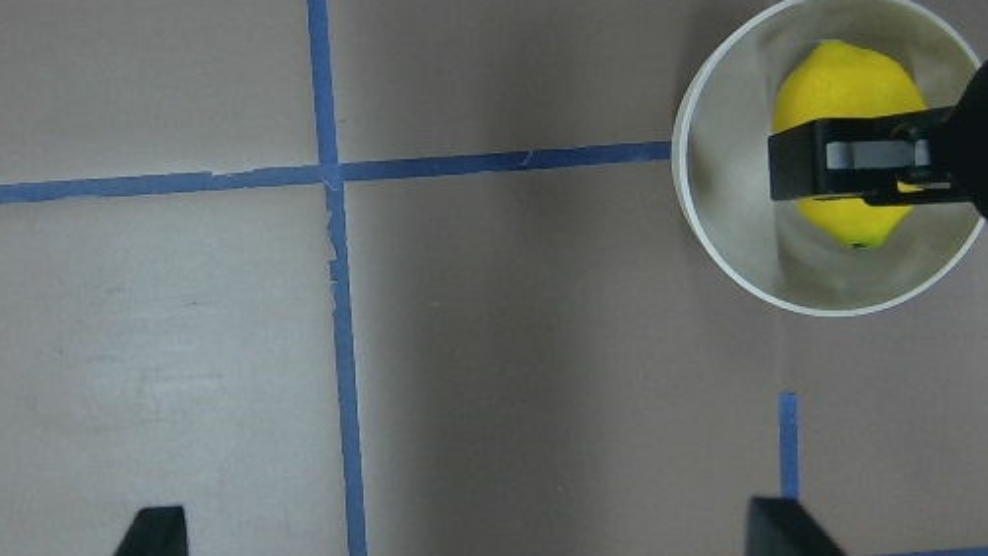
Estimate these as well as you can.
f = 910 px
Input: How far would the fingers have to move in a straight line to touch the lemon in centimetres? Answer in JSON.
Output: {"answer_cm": 34.7}
